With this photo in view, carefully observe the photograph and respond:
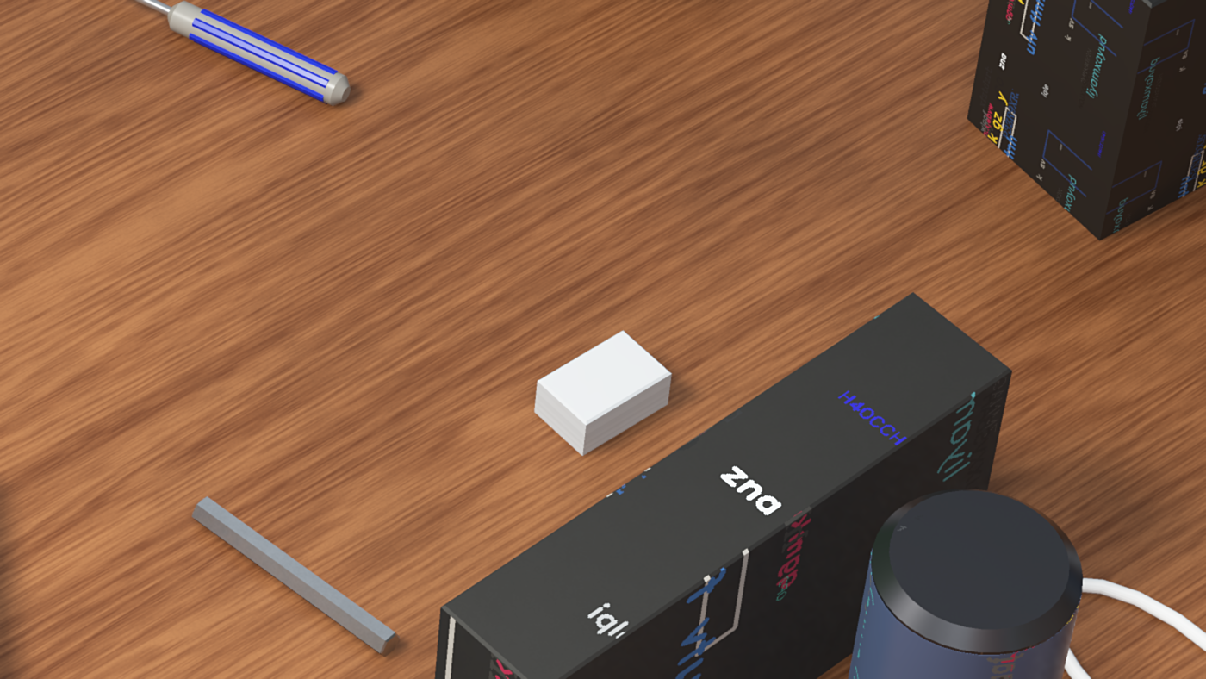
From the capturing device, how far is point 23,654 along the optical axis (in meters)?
1.307

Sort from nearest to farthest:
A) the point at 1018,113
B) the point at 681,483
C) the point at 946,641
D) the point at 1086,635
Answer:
the point at 946,641 → the point at 681,483 → the point at 1086,635 → the point at 1018,113

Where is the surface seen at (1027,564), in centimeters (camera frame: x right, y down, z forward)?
(10.5, 5.6, 118.0)

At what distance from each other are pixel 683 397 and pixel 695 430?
1.3 centimetres

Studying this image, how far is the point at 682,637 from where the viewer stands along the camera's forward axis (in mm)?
1243

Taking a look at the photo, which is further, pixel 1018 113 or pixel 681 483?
pixel 1018 113

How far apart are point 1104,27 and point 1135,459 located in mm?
127

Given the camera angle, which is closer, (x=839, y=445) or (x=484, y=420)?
(x=839, y=445)

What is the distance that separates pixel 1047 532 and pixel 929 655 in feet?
0.150

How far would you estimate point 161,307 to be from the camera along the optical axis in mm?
1399

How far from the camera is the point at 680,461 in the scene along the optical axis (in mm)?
1260

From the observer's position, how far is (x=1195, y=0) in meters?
1.388

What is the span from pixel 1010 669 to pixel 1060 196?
31.0 centimetres

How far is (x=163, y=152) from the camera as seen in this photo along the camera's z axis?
4.731 feet

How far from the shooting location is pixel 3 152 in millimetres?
1437

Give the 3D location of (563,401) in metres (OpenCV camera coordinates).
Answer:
(-0.011, 0.018, 1.366)

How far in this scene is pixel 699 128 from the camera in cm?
146.7

